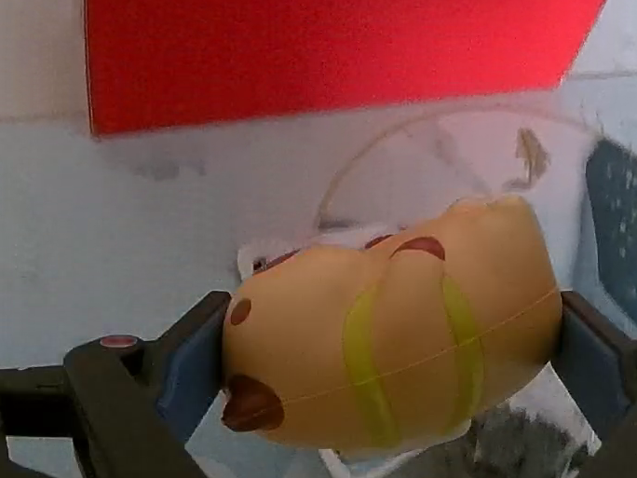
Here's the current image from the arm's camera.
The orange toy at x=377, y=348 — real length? Judging from the image, the orange toy at x=377, y=348 is about 6.5 cm long.
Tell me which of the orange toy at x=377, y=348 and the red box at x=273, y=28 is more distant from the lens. Of the orange toy at x=377, y=348 and the red box at x=273, y=28, the more remote from the camera is the red box.
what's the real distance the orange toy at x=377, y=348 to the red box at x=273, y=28 The red box at x=273, y=28 lies at a distance from the orange toy at x=377, y=348 of about 21.2 cm.
